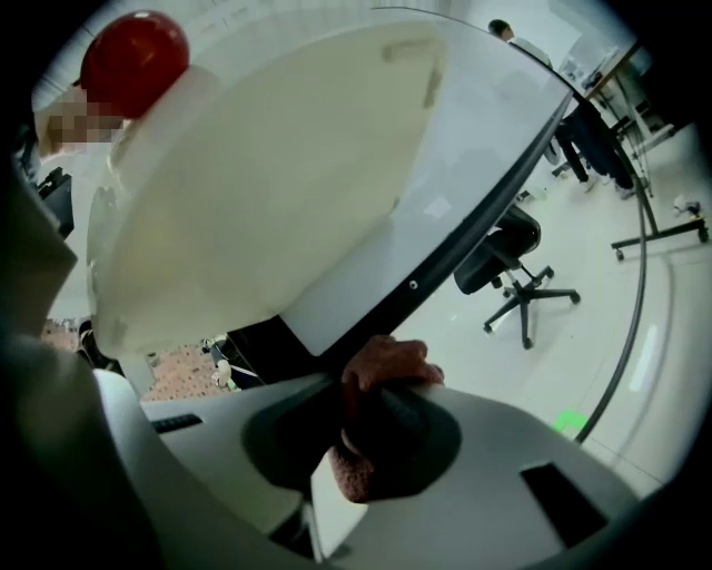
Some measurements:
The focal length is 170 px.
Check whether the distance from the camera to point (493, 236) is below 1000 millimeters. yes
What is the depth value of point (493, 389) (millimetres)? 1012
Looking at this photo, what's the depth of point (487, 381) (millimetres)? 1053
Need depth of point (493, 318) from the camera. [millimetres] 1119
